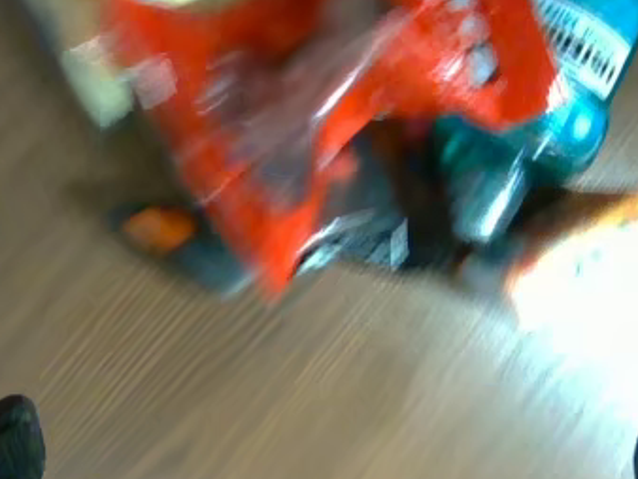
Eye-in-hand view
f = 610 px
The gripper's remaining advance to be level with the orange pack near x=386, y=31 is 0.15m.
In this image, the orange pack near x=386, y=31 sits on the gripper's right.
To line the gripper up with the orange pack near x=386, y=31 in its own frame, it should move 0.02m to the right and 0.04m up.
